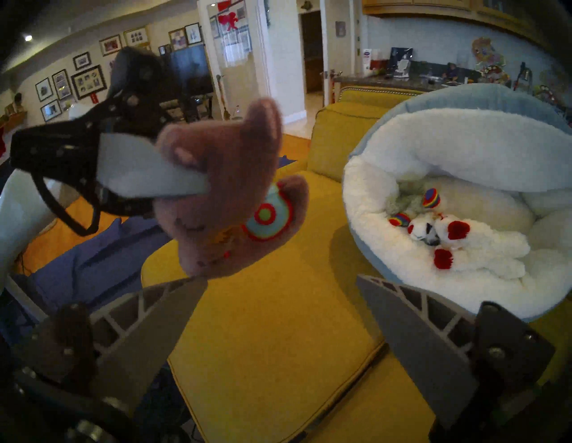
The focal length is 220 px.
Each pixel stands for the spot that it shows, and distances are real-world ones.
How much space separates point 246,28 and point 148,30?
2.511m

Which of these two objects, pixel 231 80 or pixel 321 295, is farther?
pixel 231 80

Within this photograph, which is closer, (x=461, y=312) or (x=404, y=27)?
(x=461, y=312)

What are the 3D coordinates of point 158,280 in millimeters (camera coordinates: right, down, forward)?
(-324, 160, 538)

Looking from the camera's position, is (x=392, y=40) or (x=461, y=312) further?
(x=392, y=40)

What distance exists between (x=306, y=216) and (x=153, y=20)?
17.294ft

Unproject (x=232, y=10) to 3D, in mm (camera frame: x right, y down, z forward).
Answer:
(-682, -2848, 2493)

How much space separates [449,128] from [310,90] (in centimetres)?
484.5

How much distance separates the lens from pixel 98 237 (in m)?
1.729

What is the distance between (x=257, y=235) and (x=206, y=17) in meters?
3.785

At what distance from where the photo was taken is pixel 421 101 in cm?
30.6

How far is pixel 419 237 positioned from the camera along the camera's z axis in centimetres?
33.5

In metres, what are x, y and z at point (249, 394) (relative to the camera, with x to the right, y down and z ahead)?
(-0.054, 0.287, 0.320)

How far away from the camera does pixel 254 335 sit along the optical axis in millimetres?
383

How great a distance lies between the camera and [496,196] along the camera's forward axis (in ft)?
1.239

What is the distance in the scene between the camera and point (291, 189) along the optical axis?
11.3 centimetres

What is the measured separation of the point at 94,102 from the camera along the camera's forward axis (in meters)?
3.309

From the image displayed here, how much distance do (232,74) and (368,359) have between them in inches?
151.06

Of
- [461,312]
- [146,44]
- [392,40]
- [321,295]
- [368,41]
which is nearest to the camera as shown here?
[461,312]

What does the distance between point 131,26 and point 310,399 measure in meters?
5.578

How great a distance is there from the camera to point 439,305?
68 millimetres

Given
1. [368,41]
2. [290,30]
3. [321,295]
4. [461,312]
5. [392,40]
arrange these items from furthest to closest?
[290,30] > [368,41] > [392,40] > [321,295] > [461,312]

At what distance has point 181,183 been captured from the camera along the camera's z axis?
2.50 inches
